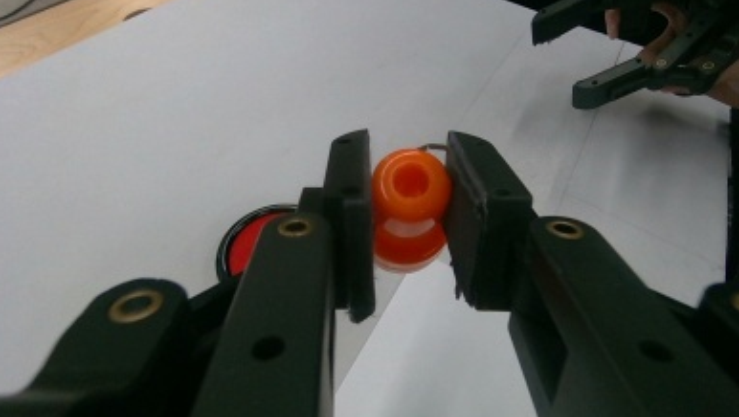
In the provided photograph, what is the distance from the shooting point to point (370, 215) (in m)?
0.084

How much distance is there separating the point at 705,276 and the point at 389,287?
0.664 ft

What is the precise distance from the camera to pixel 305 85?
333mm

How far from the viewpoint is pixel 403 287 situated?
23.3cm

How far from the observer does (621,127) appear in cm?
33.9

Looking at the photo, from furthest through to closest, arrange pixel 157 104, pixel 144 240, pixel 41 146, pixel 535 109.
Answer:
pixel 535 109
pixel 157 104
pixel 41 146
pixel 144 240

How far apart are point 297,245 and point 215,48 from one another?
33.3 centimetres

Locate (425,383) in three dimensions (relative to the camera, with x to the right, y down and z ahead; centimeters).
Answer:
(2.8, 8.6, 20.3)

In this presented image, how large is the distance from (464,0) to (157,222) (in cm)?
38.1

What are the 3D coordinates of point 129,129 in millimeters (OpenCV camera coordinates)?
(-164, -54, 287)

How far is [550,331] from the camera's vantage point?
77 millimetres

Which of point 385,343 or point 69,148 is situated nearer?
point 385,343

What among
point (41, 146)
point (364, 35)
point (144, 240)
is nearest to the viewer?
point (144, 240)

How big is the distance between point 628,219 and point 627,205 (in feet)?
0.040

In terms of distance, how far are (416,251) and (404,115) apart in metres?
0.229

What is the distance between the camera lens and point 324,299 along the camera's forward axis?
0.203ft

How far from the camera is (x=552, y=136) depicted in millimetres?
323

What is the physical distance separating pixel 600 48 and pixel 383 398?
401mm

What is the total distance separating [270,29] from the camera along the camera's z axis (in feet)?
1.236

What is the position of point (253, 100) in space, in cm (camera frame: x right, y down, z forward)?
(-8.8, -8.2, 31.7)

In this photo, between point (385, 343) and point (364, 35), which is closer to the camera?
point (385, 343)

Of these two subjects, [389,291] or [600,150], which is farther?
[600,150]

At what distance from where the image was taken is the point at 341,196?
0.273 feet
